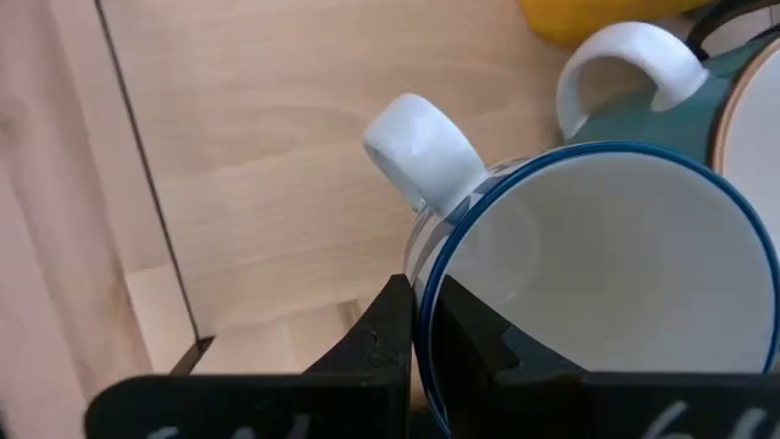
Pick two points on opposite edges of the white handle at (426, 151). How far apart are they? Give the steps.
Actual size ~ 2.0 cm
Endpoints: (391, 182), (456, 127)
Size in the image = sqrt((456 - 391)**2 + (182 - 127)**2) = 85 px
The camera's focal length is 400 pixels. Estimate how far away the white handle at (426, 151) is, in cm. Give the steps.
Depth = focal length * actual size / size in the image = 400 * 2.0 / 85 = 9.4 cm
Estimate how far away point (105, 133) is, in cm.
24.4
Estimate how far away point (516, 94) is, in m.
0.239
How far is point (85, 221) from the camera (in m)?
0.246
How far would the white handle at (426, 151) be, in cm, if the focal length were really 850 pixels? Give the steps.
Depth = focal length * actual size / size in the image = 850 * 2.0 / 85 = 20.0 cm
